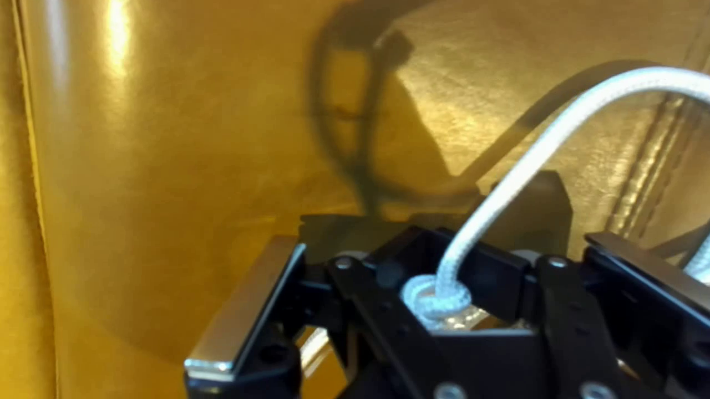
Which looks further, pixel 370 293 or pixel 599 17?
pixel 599 17

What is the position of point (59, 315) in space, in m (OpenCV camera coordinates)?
(-0.130, 0.051, 0.179)

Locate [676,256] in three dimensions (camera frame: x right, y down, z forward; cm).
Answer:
(12.5, 2.2, 15.8)

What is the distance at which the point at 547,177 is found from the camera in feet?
0.49

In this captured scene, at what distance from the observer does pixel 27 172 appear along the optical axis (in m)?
0.16

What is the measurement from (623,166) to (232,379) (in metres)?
0.15

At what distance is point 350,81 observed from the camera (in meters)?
0.14

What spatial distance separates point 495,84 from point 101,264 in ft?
0.55

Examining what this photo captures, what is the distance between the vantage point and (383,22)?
0.13m

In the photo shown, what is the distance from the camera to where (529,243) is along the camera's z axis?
0.528 feet

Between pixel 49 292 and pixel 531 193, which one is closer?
pixel 531 193

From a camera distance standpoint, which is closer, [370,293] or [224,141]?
[370,293]

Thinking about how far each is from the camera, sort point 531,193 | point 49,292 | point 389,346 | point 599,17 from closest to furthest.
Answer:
point 389,346 < point 599,17 < point 531,193 < point 49,292

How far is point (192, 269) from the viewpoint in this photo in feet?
0.53

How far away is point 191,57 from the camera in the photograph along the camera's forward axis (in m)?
0.14

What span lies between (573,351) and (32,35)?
0.605 feet

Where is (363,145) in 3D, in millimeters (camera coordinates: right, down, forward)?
(3, -19, 143)

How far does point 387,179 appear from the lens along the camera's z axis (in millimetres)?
147

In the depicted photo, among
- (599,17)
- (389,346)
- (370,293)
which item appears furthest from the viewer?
(599,17)

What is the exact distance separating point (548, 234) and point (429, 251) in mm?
49

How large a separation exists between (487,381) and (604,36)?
0.11 metres

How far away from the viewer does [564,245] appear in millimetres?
161

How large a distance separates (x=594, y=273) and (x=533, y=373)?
0.188 feet
